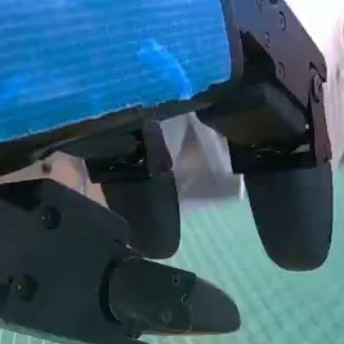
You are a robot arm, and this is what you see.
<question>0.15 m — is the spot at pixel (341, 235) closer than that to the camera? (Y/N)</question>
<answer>N</answer>
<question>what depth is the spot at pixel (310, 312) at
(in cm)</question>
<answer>Estimated at 29.2 cm.</answer>
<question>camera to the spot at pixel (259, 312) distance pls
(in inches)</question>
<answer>About 11.9 in from the camera.</answer>
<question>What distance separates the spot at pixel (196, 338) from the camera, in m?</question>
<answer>Close to 0.295 m.</answer>
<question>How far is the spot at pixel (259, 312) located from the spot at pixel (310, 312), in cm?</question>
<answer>approx 3.2 cm</answer>
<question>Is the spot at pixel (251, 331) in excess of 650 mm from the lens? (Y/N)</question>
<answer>N</answer>
